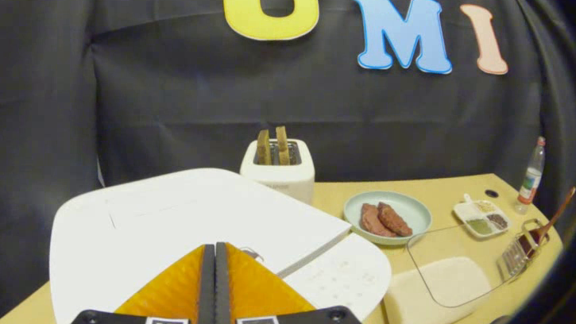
Quick one: depth of the white toaster at column 276, row 172 in centimetres? 42.5
Find the depth of the spot at column 339, row 173. (in centimetres) 79.9
how far apart the spot at column 92, row 113 and the white toaster at column 276, row 172
(in centimetres) 76.9
